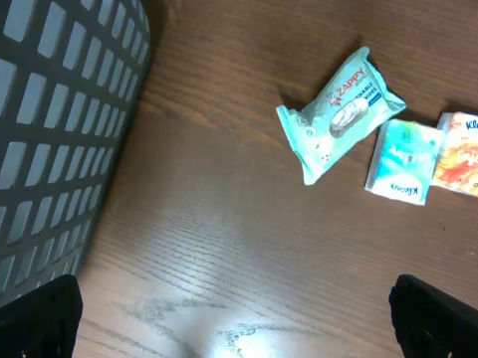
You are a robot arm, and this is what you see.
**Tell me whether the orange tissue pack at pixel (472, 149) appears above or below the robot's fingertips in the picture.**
above

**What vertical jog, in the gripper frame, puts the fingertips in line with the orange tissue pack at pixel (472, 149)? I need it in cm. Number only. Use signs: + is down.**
3.3

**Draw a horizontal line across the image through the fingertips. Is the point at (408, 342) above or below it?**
below

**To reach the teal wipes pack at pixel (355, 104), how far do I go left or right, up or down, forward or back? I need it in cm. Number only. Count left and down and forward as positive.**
[-11.2, -0.4, 22.6]

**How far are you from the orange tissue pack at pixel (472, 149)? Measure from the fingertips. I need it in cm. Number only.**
30.7

